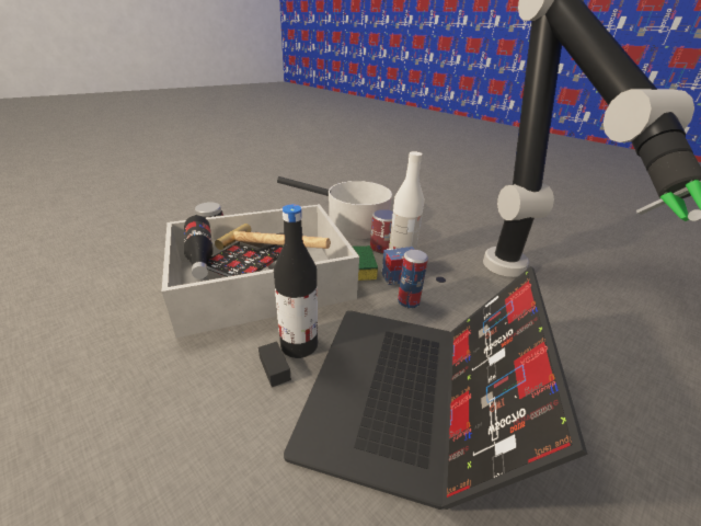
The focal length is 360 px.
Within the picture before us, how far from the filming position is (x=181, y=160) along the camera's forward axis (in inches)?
66.60

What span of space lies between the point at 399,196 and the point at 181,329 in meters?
0.583

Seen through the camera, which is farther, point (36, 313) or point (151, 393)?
point (36, 313)

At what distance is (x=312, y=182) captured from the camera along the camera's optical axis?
1.514m

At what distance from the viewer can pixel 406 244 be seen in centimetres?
95.3

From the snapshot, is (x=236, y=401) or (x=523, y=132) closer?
(x=236, y=401)

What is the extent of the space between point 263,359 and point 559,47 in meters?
0.893

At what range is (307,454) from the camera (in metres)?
0.531

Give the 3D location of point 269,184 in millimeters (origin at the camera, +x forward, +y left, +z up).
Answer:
(1474, 331, 322)

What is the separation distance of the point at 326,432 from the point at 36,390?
1.672 ft

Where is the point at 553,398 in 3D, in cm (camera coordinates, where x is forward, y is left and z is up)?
(42.3, -24.0, -16.0)

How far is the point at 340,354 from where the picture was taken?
2.289 ft

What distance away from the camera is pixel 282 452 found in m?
0.544

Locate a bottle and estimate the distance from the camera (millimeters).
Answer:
(296, 289), 611 millimeters

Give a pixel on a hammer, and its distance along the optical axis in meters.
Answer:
(265, 239), 0.850 meters

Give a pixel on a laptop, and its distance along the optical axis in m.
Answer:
[441, 403], 0.613 m

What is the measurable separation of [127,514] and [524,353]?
0.579 metres

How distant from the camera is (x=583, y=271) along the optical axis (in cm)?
100.8

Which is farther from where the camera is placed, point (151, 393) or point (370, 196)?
point (370, 196)

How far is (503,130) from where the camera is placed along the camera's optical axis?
250.6 centimetres
